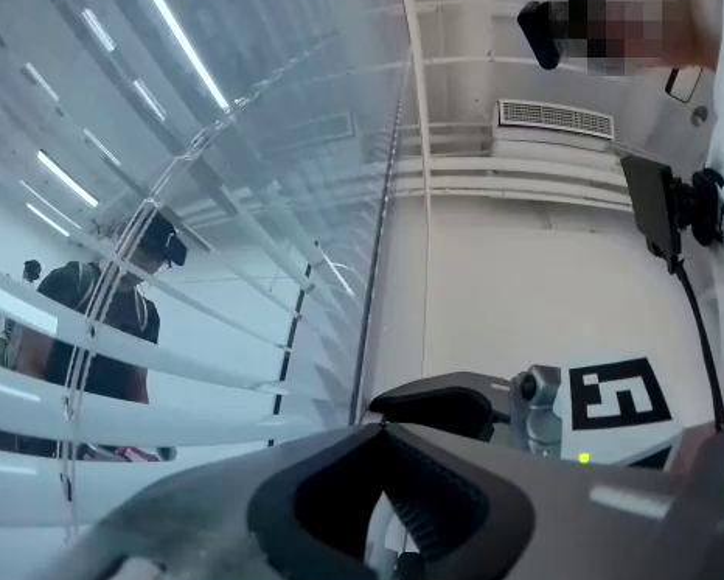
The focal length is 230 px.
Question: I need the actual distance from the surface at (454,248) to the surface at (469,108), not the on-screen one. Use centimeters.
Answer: 111.0cm

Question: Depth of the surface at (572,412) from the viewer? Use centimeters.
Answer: 8.7cm

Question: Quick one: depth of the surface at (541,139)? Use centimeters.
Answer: 116.6cm

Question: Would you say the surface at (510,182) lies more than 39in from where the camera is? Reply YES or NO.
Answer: YES

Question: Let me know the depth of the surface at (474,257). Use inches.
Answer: 62.3in

